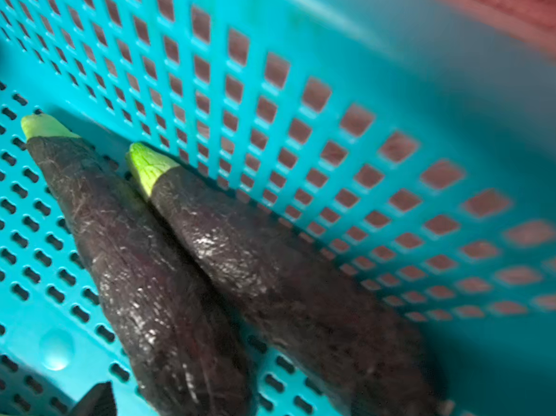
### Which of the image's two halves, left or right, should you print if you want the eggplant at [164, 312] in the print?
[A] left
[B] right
A

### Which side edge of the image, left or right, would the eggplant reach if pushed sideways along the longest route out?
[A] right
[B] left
A

